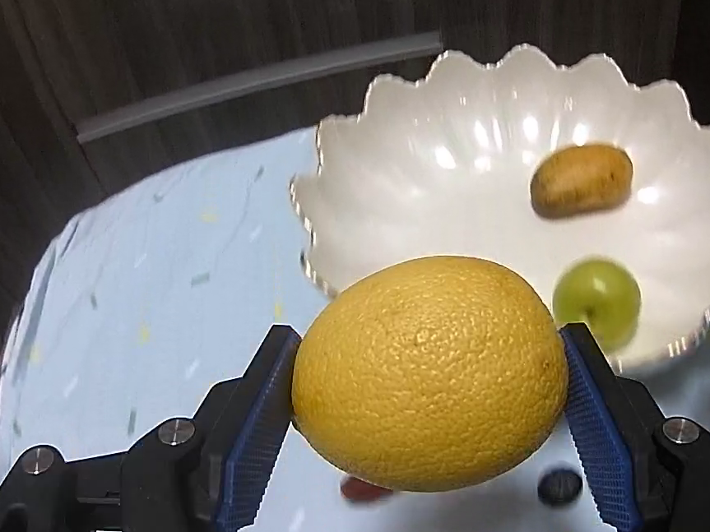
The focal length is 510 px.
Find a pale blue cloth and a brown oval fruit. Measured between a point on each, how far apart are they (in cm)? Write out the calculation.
Pale blue cloth: at (155, 296), depth ~ 31.7 cm
Brown oval fruit: at (577, 181), depth ~ 32.4 cm
Offset across the image ~ 30.1 cm
Depth offset = 32.4 - 31.7 = 0.7 cm
Distance = sqrt(offset across the image**2 + depth offset**2) = sqrt(30.1**2 + 0.7**2) = 30.1 cm
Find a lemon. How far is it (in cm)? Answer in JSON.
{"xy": [430, 377], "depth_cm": 8.5}
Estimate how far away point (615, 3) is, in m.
0.73
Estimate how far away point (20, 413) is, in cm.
23.5
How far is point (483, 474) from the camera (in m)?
0.09
